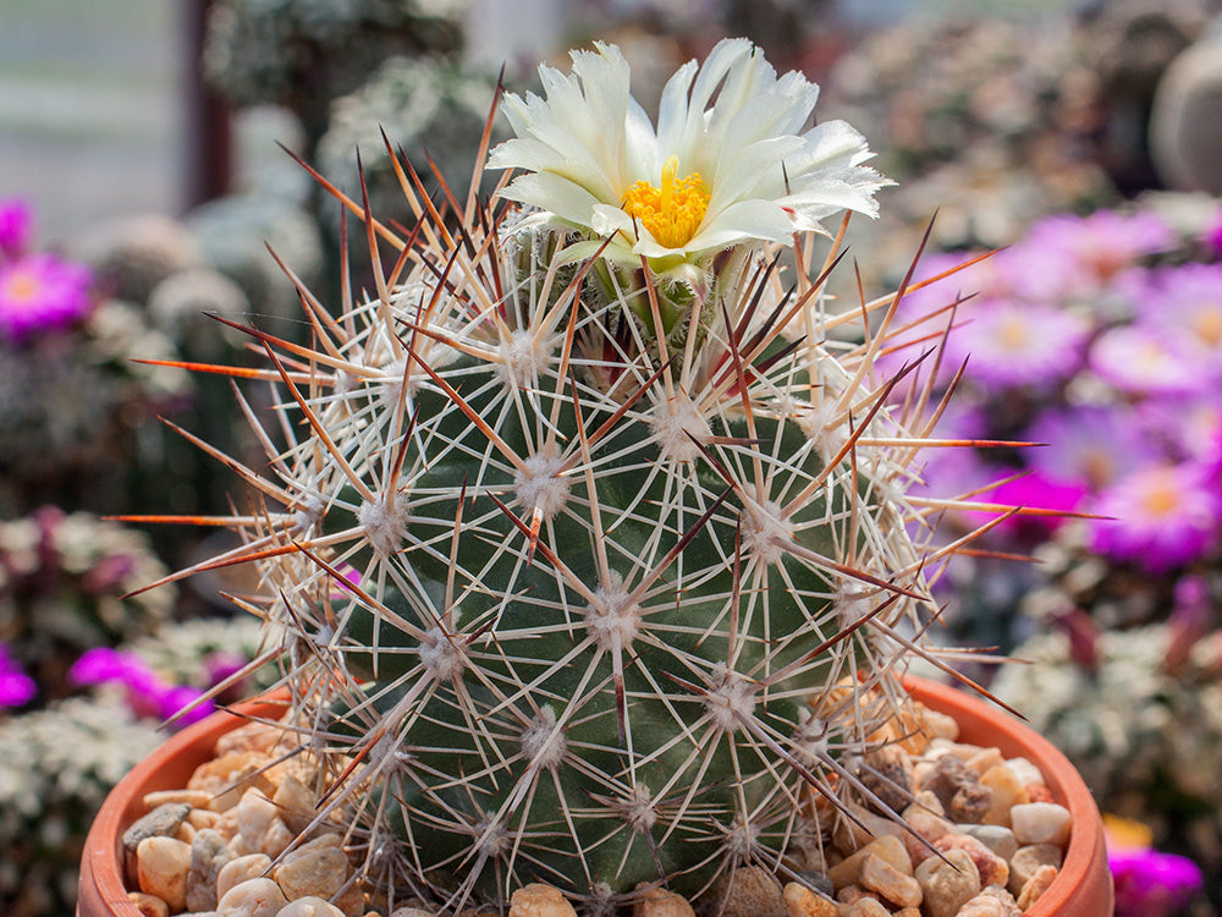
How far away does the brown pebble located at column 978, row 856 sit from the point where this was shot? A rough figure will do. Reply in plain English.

The brown pebble located at column 978, row 856 sits about 165 mm away.

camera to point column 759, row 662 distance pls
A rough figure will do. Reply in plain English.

153 mm.

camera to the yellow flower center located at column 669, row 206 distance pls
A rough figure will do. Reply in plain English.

The depth is 154 mm.

